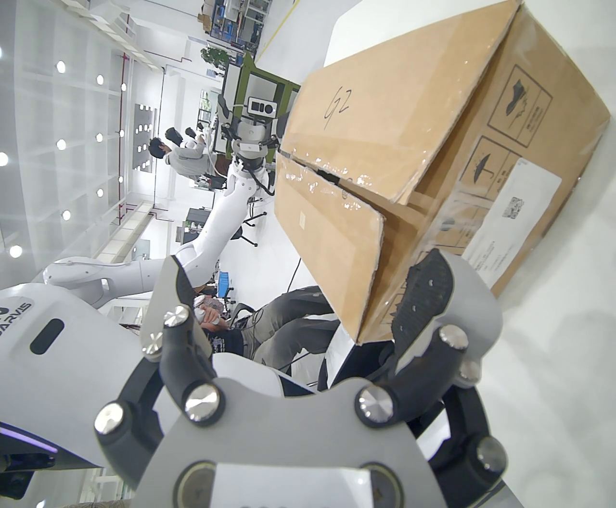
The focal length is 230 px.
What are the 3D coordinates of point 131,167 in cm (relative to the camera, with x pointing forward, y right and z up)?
(565.9, -434.6, 205.5)

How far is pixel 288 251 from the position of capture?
2.46m

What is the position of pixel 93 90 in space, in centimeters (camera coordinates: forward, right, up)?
(454.0, -449.5, 343.1)

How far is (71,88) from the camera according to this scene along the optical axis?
400.4 centimetres

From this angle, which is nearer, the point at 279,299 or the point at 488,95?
the point at 488,95

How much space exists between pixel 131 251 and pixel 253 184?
625.5cm

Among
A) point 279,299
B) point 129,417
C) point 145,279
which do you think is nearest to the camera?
point 129,417

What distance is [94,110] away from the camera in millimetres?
4654

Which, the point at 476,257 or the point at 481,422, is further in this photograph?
the point at 476,257

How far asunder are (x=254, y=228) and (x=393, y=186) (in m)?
3.71

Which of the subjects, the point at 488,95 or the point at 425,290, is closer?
the point at 425,290

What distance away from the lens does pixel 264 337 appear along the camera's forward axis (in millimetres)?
1098

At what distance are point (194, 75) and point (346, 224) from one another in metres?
7.07

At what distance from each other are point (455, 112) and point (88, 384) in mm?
543

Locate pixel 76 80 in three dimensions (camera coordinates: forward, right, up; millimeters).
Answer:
(4068, -4463, 3337)

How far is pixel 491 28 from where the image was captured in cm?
10.6

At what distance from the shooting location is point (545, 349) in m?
0.19

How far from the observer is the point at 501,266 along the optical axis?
203mm

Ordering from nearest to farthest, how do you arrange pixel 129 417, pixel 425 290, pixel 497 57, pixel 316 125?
pixel 129 417 → pixel 425 290 → pixel 497 57 → pixel 316 125

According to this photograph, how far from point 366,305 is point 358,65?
23.1 cm

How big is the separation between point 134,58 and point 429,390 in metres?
7.86

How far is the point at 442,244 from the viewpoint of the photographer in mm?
162

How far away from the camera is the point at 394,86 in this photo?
0.17 m
